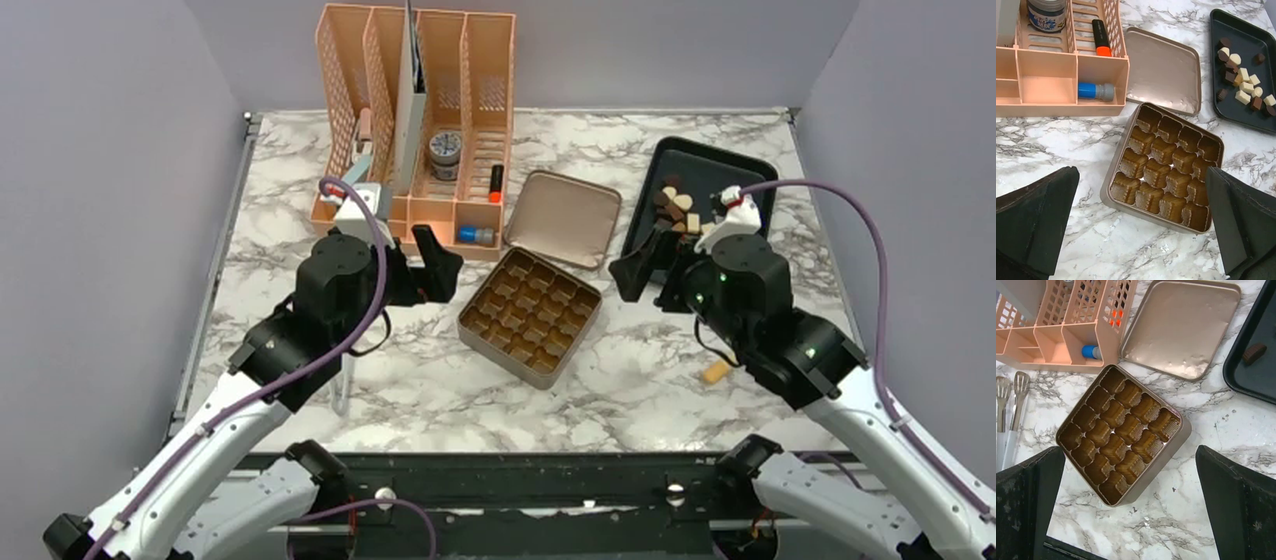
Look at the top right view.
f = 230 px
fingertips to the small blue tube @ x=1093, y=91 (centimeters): 29.5
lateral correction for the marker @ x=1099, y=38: left
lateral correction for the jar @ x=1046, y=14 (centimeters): left: 17.4
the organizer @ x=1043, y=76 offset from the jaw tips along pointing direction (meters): 0.248
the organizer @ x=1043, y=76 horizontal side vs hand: left
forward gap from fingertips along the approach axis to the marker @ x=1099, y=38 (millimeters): 370
